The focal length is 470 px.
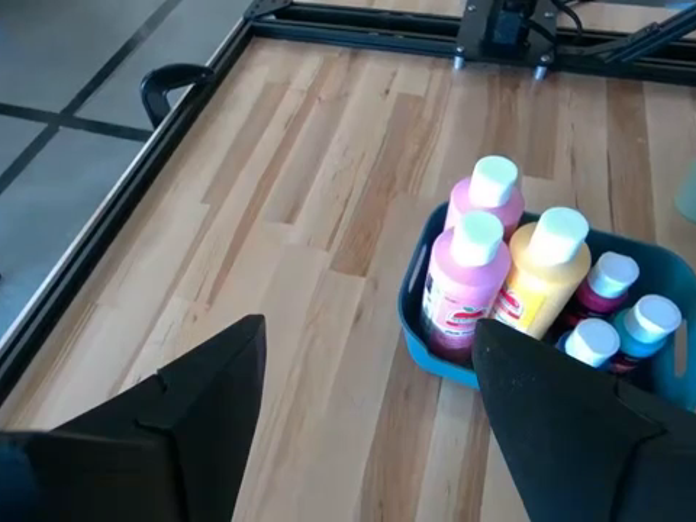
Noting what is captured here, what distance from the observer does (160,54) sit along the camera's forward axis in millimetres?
2213

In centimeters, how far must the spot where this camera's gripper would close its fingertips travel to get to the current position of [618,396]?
5.2

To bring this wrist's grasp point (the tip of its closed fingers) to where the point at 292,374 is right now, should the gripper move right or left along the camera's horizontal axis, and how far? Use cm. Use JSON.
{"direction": "left", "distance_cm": 5.4}

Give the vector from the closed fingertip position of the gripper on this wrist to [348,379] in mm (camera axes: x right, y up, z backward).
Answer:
(-5, -81, -291)

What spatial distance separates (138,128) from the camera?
6.246 feet

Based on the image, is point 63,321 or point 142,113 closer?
point 63,321

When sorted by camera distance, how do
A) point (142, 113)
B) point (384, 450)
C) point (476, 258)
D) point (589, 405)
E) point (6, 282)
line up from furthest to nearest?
1. point (142, 113)
2. point (6, 282)
3. point (384, 450)
4. point (476, 258)
5. point (589, 405)

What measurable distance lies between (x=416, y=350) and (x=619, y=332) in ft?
0.473

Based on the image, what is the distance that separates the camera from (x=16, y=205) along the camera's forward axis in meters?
1.683

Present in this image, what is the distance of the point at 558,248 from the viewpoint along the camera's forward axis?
0.894 ft

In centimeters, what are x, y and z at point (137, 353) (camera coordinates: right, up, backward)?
(-19.2, -8.4, -41.9)

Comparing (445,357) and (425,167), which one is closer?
(445,357)

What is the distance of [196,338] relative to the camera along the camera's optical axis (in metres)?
0.426

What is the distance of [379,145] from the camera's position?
561 mm

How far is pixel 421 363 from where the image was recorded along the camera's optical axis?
0.381m

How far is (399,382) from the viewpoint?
1.304 feet

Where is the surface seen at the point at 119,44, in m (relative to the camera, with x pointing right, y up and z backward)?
(-1.138, 1.080, -2.284)

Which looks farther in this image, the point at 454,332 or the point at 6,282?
the point at 6,282

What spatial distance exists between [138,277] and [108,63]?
2193mm

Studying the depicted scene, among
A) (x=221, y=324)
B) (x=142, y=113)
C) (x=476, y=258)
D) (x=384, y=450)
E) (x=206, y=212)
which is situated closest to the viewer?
(x=476, y=258)

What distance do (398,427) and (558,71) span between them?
51.4 cm

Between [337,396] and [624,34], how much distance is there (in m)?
0.616

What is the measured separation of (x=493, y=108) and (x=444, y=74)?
0.295ft

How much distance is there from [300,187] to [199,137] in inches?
6.33

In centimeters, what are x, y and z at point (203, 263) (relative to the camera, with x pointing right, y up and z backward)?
(-14.7, -0.2, -47.2)

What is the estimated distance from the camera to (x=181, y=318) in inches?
17.24

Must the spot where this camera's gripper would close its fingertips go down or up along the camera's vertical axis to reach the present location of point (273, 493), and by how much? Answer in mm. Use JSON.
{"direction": "down", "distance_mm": 156}
